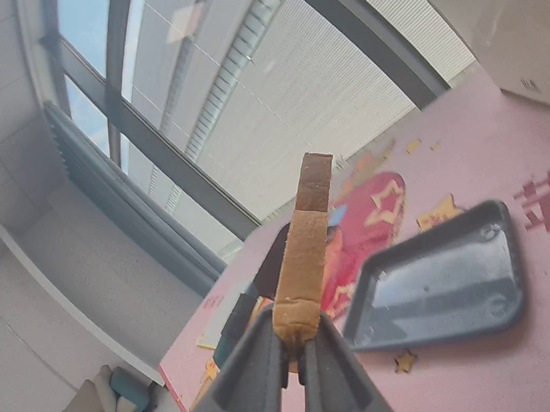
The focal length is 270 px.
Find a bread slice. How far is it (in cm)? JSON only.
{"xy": [303, 248], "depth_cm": 8.7}
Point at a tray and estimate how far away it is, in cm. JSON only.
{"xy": [444, 278], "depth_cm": 18.8}
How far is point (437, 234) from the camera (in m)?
0.221
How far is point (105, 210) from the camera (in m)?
2.975
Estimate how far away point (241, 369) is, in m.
0.060
